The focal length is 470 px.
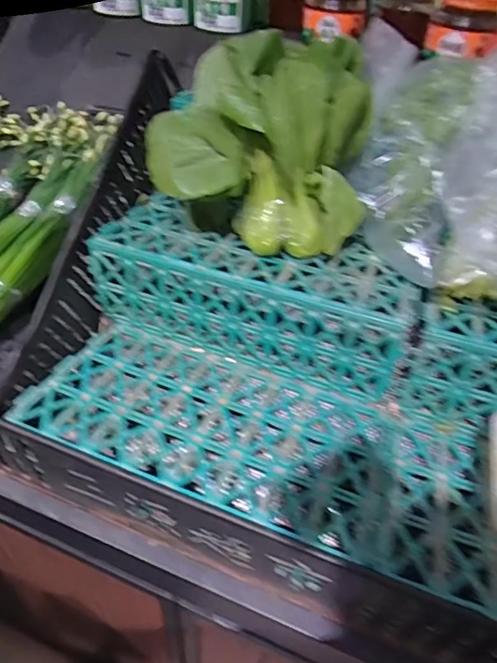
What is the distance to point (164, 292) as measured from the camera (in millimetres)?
556

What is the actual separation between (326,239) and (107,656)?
0.897m

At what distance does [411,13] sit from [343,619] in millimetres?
891

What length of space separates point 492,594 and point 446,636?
52 millimetres

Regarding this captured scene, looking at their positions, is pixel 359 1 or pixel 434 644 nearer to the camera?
pixel 434 644

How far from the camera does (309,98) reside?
48.6 centimetres

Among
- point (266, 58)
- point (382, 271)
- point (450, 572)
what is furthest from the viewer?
point (382, 271)

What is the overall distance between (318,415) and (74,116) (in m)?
0.618

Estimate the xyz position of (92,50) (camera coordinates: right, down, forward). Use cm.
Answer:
(-28.5, -51.3, 86.6)

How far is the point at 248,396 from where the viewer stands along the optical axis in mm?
555

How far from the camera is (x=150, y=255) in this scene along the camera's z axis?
0.535m

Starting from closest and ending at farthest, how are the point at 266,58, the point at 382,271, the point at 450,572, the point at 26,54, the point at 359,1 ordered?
the point at 450,572
the point at 266,58
the point at 382,271
the point at 359,1
the point at 26,54

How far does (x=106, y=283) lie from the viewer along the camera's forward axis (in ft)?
1.916

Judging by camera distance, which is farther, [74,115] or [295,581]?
[74,115]

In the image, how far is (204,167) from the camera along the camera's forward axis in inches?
21.14

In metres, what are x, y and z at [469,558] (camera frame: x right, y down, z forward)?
(0.180, 0.184, 0.384)

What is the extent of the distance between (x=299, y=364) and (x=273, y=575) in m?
0.222

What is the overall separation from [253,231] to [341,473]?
10.94 inches

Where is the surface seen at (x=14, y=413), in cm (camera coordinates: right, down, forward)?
(-23.6, 8.3, 47.8)

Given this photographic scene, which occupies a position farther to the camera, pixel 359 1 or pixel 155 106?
pixel 359 1

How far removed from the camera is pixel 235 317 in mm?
537

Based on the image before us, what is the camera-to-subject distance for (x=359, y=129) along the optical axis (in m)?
0.502

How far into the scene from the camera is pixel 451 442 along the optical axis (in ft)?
1.655
